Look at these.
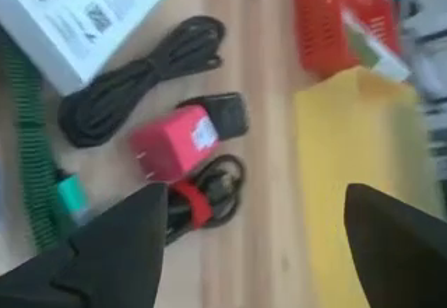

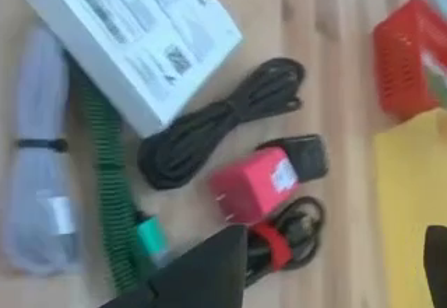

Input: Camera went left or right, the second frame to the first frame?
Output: right
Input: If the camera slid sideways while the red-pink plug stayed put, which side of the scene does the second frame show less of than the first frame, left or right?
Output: right
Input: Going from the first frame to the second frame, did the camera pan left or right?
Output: left
